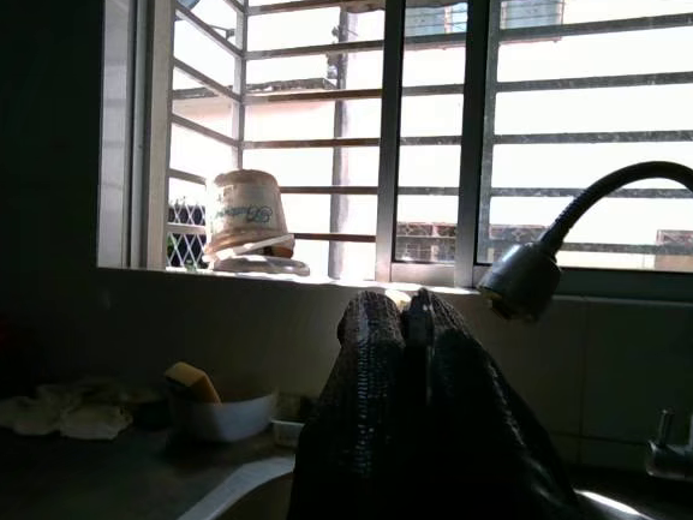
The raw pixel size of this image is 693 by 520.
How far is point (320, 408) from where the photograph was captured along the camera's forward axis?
0.069 metres

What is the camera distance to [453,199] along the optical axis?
0.690 meters

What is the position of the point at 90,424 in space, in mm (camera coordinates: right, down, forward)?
(-322, 208, 618)

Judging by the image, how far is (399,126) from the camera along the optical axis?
71.8cm

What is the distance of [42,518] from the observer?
1.391ft

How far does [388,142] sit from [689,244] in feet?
1.367

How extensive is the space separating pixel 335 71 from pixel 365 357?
0.967 metres

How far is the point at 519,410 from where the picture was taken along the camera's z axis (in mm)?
66

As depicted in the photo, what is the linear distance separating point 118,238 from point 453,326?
833mm

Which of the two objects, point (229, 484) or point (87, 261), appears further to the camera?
point (87, 261)

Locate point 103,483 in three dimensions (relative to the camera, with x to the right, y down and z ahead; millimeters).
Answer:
(-240, 221, 484)

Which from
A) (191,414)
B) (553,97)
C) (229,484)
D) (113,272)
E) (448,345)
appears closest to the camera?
(448,345)

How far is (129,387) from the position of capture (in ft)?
2.399

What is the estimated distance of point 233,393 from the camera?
0.696 m

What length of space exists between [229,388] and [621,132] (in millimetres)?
638

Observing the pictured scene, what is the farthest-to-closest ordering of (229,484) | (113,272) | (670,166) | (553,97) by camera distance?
(113,272) → (553,97) → (229,484) → (670,166)

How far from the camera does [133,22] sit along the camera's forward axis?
2.784 feet

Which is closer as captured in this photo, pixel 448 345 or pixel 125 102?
pixel 448 345

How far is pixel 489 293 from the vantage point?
0.354m

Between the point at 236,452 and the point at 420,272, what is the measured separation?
33.3cm

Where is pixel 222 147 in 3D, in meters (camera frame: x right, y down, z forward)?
(-0.259, -0.237, 1.032)

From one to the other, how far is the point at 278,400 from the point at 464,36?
1.857 feet

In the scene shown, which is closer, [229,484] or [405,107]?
[229,484]
